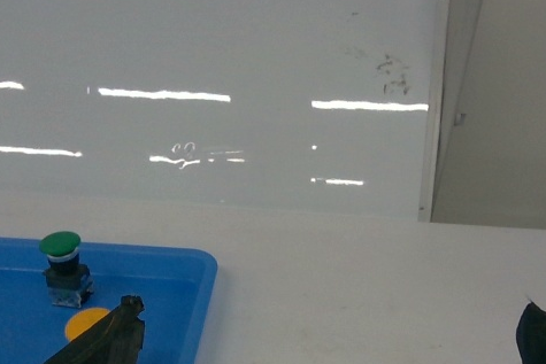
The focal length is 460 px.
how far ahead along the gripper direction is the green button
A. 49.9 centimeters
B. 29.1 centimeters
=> B. 29.1 centimeters
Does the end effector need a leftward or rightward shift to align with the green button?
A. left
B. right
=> A. left
